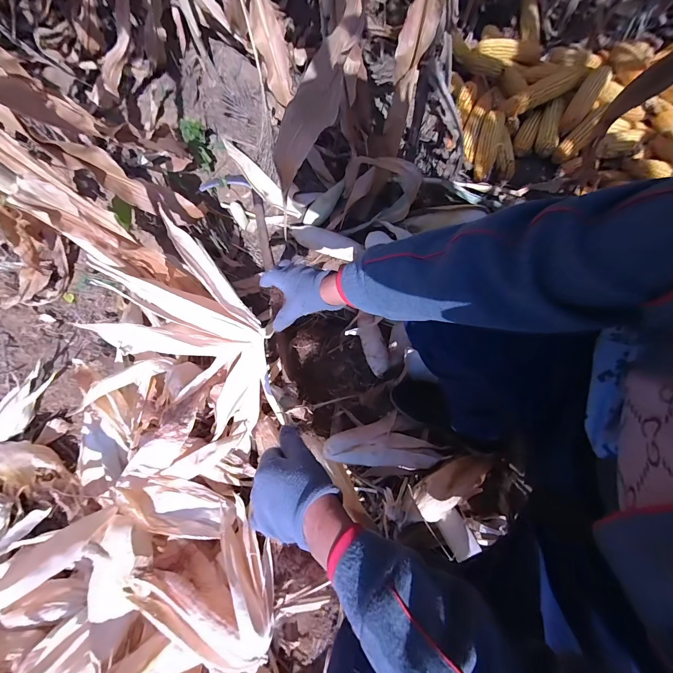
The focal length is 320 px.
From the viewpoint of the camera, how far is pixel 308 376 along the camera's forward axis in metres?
0.742

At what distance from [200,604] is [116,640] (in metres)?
0.171

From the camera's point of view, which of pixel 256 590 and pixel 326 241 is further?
pixel 326 241

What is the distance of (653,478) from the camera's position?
21.8 centimetres

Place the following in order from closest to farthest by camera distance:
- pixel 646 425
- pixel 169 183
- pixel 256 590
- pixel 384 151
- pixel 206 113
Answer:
pixel 646 425, pixel 256 590, pixel 384 151, pixel 169 183, pixel 206 113

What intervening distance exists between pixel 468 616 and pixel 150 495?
584 millimetres

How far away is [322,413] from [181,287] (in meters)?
0.365

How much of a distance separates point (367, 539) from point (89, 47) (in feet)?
5.598

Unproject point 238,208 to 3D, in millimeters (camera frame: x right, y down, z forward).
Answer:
(-256, -336, 849)

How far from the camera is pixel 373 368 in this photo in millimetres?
712

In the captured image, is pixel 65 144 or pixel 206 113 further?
pixel 206 113

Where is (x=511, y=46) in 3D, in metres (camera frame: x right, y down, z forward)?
(0.528, -0.873, 0.974)

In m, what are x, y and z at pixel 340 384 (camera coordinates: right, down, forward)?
(0.009, 0.109, 0.739)

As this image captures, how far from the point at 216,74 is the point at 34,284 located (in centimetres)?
90.4

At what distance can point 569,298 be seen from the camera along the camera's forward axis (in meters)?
0.261

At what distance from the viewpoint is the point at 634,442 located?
246 millimetres

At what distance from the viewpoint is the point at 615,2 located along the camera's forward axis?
988mm

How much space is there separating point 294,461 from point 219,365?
0.338 m

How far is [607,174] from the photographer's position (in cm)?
85.1

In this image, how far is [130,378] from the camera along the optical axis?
2.208ft

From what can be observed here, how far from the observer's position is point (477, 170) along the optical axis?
0.886 metres

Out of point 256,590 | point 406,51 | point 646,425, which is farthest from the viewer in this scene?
point 406,51

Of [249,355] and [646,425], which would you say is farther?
[249,355]
